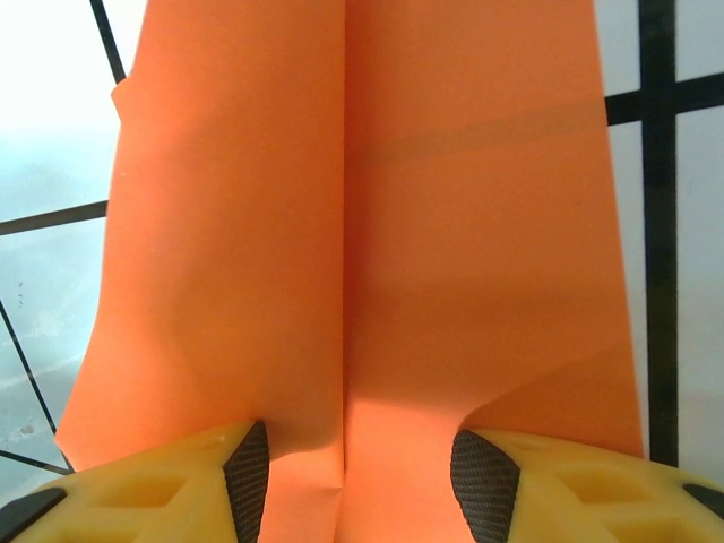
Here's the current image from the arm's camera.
Prompt: How far back from the lens is the spot at pixel (531, 109)?
Response: 0.061 m

Prompt: Give me the depth of the spot at pixel (487, 71).
Response: 0.062 m

Prompt: Depth of the spot at pixel (226, 119) from the viewer?
Response: 0.079 m

